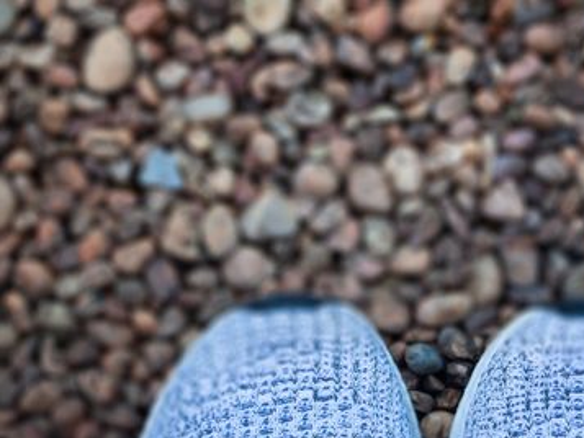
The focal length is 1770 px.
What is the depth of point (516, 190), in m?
0.61
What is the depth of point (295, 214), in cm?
61.1
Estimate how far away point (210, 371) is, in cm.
56.1
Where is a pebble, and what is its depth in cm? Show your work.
Position in the image: (108, 61)
Endpoints: (100, 92), (118, 28)
Size in pixels = √((118 − 100)² + (92 − 28)²) = 66 px
True size ≈ 2.3 cm
Distance from the camera = focal length × true size ÷ size in pixels = 1770 × 2.3 ÷ 66 = 61.7 cm
